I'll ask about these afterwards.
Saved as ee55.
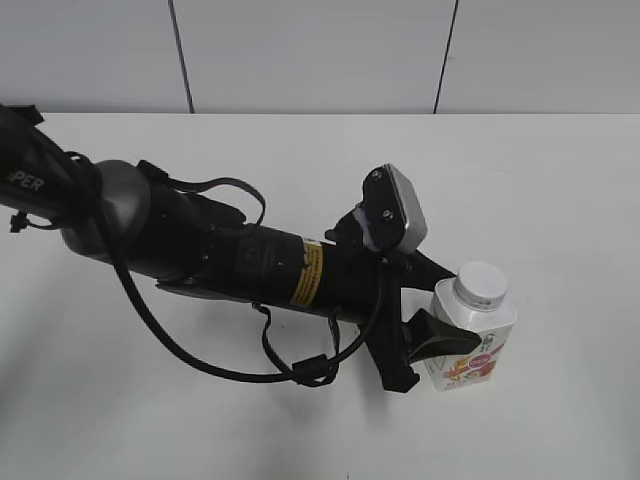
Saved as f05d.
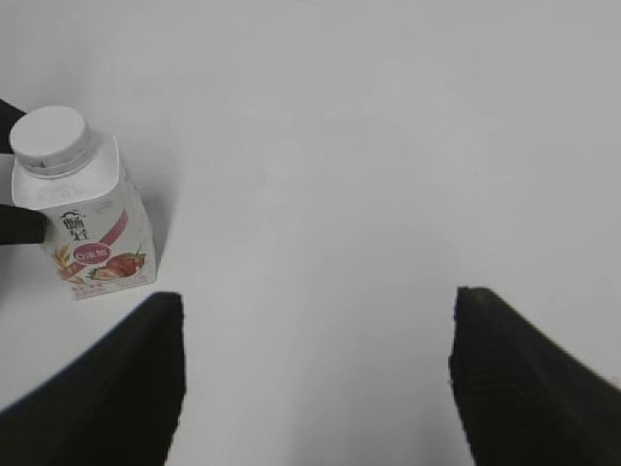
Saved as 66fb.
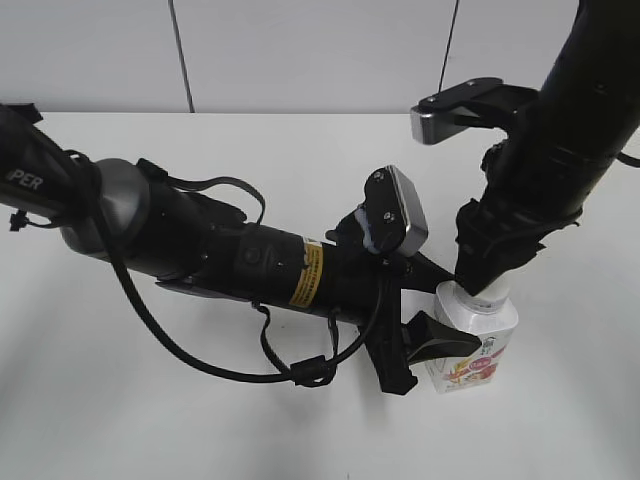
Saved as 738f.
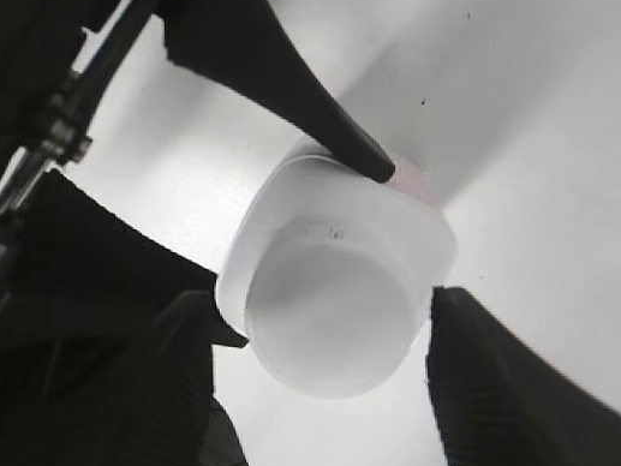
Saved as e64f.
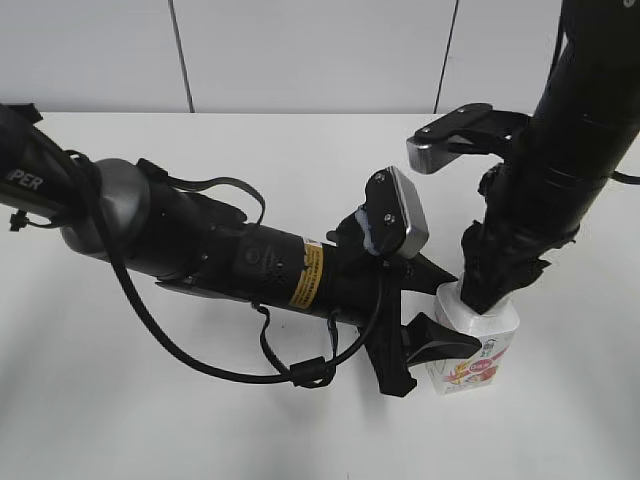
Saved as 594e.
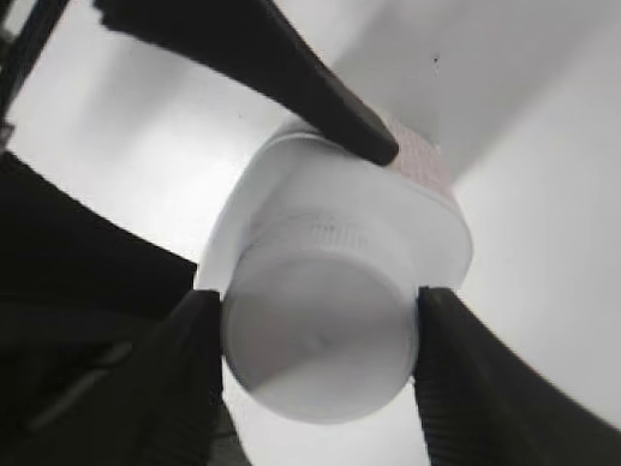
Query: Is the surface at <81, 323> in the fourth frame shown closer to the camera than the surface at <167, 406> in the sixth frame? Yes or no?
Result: no
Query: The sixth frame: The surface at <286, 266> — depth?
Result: 10.9 cm
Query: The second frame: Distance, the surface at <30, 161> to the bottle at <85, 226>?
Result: 4.5 cm
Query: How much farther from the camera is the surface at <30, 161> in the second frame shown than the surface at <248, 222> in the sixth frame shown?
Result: 17.1 cm
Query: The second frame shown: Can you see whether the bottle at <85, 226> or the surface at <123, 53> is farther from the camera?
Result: the surface at <123, 53>
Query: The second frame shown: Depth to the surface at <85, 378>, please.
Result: 8.6 cm
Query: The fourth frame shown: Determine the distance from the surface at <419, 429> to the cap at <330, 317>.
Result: 17.2 cm
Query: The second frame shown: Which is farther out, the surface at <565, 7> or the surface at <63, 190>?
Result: the surface at <565, 7>
